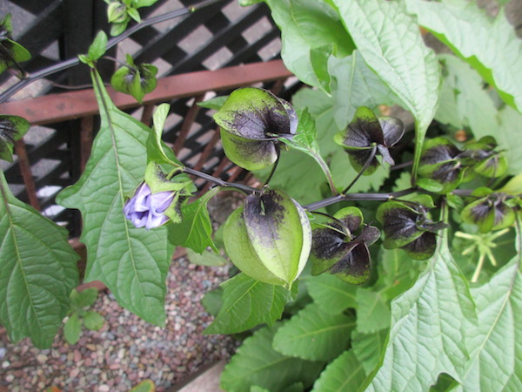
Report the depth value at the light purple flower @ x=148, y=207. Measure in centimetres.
~22 centimetres
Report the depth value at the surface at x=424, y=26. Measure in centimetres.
~29 centimetres
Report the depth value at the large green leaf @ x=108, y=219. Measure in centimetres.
~28 centimetres
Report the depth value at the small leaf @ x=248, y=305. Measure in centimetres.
~27 centimetres
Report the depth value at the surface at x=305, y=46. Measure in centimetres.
~27 centimetres
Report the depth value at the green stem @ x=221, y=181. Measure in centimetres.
~23 centimetres
